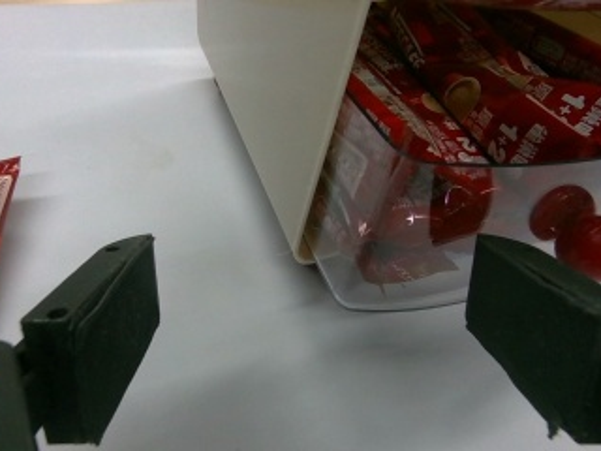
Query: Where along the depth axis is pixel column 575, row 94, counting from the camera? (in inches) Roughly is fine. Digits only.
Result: 5
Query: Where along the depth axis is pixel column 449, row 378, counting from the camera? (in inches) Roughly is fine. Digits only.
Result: 6
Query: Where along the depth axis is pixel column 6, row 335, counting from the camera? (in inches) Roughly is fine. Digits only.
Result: 5
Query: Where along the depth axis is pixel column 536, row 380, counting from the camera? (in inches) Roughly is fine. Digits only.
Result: 3
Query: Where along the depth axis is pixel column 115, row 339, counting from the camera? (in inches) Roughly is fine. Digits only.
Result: 3
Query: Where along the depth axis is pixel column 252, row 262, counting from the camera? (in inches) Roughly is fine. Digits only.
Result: 6
